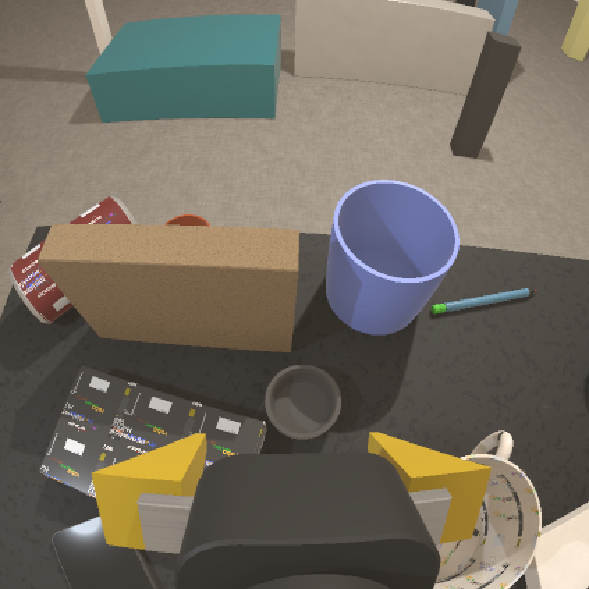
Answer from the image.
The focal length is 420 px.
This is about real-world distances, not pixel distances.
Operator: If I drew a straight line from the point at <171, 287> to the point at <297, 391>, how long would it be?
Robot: 13.4 cm
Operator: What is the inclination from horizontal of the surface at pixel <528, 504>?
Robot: 90°
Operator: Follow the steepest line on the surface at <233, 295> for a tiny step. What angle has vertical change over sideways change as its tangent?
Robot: 90°
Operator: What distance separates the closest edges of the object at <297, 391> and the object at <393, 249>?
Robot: 5.3 cm
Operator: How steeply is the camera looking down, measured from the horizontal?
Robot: 60°
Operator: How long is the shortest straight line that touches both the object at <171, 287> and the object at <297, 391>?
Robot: 2.0 cm
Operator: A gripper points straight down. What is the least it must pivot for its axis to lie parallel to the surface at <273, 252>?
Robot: 90°
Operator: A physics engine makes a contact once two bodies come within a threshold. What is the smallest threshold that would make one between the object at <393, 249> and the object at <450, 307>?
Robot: 1.0 cm
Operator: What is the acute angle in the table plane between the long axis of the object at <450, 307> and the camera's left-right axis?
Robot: 11°
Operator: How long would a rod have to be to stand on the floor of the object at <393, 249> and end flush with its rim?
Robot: 8.8 cm
